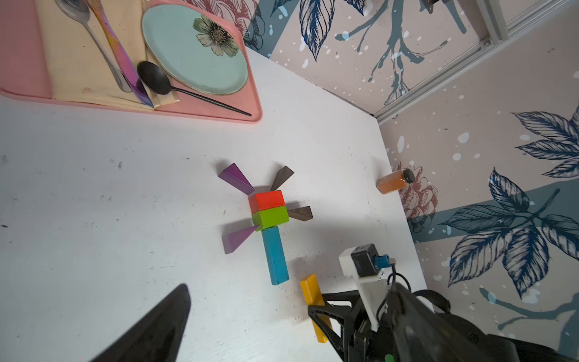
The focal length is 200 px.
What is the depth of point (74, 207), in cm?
24.3
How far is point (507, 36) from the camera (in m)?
0.591
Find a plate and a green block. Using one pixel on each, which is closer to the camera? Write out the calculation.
Plate: at (196, 49), depth: about 41.7 cm
Green block: at (270, 217), depth: about 36.5 cm
Depths: 36.5 < 41.7
Answer: green block
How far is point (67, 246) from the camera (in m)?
0.229
